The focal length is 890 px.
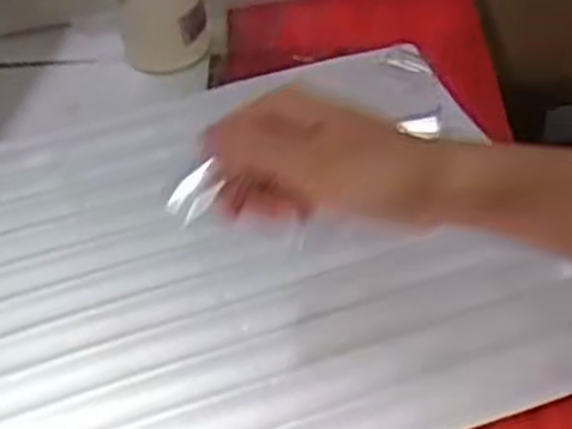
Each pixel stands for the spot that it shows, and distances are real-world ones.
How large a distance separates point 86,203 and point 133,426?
0.173m

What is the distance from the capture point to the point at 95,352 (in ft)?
1.559

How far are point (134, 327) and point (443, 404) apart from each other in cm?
17.1

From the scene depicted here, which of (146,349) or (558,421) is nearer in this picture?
(558,421)

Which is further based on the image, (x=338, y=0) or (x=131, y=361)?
(x=338, y=0)

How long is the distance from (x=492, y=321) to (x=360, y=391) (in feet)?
0.269

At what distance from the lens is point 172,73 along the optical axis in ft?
2.184

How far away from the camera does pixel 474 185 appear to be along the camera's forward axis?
0.376 meters

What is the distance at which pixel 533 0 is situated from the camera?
121.5cm

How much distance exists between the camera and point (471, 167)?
375 mm

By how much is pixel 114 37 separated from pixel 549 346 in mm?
411

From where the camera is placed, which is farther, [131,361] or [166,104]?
[166,104]

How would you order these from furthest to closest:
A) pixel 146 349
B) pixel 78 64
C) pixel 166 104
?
pixel 78 64 → pixel 166 104 → pixel 146 349

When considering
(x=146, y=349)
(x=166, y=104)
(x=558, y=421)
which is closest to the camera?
(x=558, y=421)

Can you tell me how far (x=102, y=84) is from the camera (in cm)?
67.3

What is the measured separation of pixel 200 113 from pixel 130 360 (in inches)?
8.12

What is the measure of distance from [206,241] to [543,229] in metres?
0.200

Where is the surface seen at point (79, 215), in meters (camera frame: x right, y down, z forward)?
(-0.130, 0.001, 0.553)

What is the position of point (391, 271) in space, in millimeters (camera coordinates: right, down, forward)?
(58, 32, 493)

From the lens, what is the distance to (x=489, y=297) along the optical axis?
18.94 inches

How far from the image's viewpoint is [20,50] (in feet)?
2.299

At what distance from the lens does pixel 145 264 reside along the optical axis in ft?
1.688

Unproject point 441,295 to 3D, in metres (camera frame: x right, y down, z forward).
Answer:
(0.084, 0.044, 0.484)
